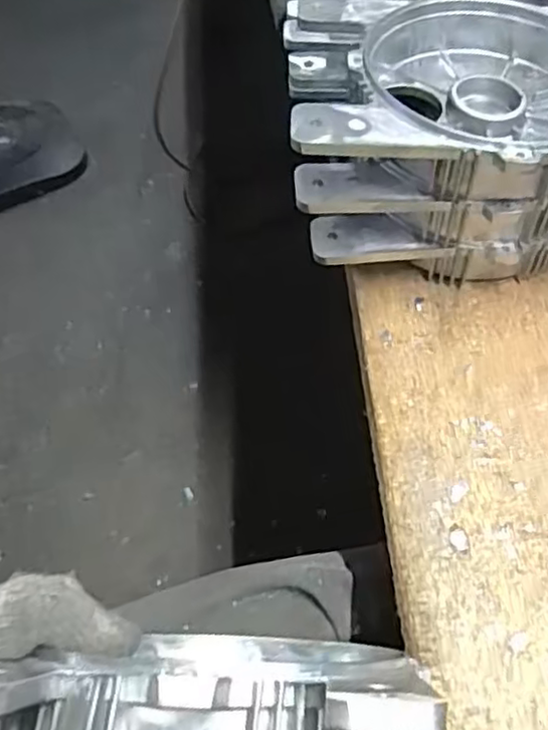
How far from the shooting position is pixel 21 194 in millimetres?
1716

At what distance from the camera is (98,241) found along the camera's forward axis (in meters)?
1.619

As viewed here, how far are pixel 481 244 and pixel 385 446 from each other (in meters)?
0.161

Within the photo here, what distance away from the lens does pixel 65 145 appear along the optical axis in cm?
170.3

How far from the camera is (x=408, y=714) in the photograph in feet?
0.714

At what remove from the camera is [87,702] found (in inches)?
10.66

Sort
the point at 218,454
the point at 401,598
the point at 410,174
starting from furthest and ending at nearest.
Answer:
the point at 218,454
the point at 410,174
the point at 401,598

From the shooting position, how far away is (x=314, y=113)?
0.405 metres

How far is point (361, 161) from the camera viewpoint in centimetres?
45.2

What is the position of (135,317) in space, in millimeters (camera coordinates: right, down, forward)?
(-286, -108, 1498)

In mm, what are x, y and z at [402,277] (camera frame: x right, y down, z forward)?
(102, -69, 510)

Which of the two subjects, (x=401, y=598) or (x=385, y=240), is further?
(x=385, y=240)

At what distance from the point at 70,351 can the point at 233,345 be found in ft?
1.079

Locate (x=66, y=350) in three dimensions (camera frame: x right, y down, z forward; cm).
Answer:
(-41.1, -3.6, 146.0)

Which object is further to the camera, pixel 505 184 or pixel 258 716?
pixel 505 184

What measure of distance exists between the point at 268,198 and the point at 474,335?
121.5cm

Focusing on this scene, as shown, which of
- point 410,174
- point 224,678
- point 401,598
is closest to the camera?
point 224,678

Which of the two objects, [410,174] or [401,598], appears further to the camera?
[410,174]

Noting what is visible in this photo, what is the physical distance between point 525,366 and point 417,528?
14.6 centimetres

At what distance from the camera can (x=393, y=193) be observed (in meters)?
0.430

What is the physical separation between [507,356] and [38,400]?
3.639 feet

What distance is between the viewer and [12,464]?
4.228 ft

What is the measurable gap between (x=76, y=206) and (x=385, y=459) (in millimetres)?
1468
